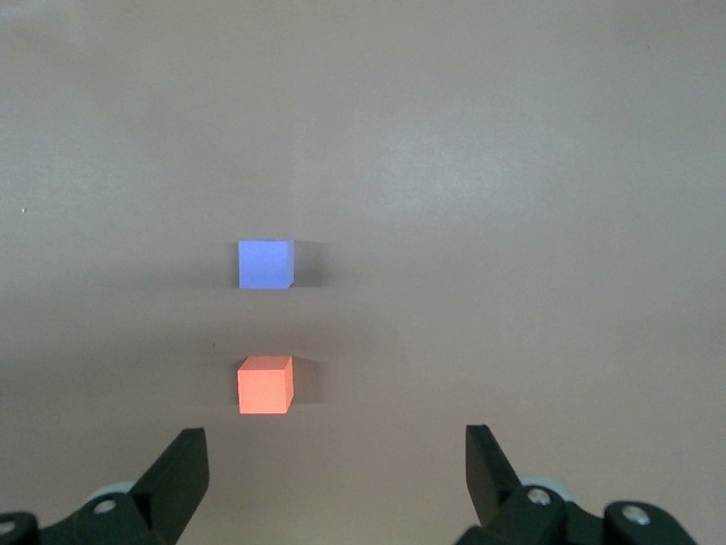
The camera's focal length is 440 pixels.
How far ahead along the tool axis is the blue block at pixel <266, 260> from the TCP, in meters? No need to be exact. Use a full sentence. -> In the pointing direction, the distance still to close between the jaws and the blue block at pixel <266, 260> is 0.39 m.
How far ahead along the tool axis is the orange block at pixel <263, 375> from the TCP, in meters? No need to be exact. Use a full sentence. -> In the pointing direction, the distance still to close between the jaws and the orange block at pixel <263, 375> is 0.40 m.
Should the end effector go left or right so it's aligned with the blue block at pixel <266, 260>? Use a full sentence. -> From the hand's current position, the blue block at pixel <266, 260> is to the left.
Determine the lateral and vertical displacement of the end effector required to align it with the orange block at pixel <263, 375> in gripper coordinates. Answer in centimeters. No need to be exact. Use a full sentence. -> To line the gripper up with the orange block at pixel <263, 375> in its own frame, it should move 12 cm left and 12 cm down.
